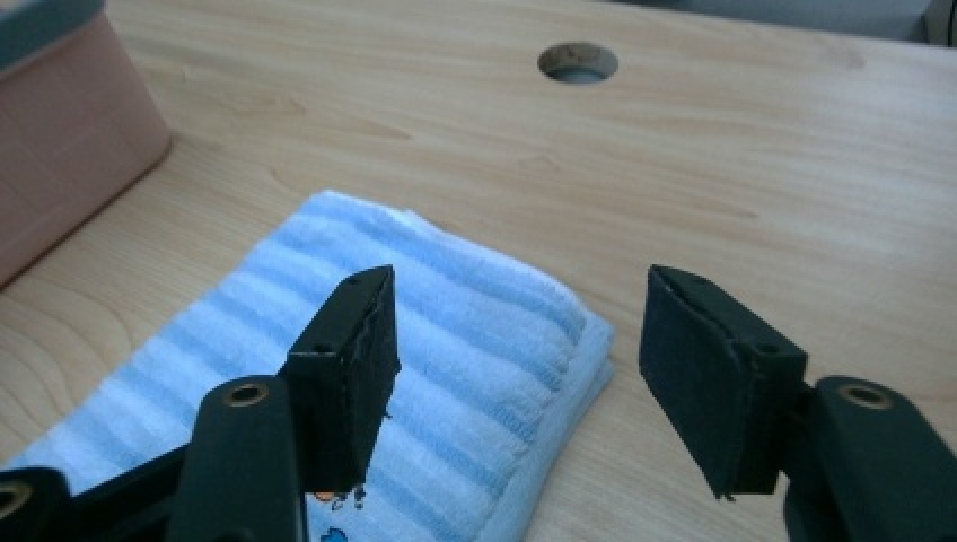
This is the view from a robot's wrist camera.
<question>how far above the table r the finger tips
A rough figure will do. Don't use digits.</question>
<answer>Seventy-one millimetres</answer>
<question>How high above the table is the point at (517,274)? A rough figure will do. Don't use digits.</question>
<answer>Twenty-seven millimetres</answer>
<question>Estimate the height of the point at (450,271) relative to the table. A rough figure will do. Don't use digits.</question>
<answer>Twenty millimetres</answer>
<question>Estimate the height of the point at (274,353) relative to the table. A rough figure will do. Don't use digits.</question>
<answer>Nineteen millimetres</answer>
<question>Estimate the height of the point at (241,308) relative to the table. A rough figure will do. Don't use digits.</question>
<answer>Twenty millimetres</answer>
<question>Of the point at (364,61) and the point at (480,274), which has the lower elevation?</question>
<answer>The point at (364,61)</answer>
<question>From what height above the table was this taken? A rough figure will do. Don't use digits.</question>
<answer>One hundred sixty-five millimetres</answer>
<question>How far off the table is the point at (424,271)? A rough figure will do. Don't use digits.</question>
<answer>Nineteen millimetres</answer>
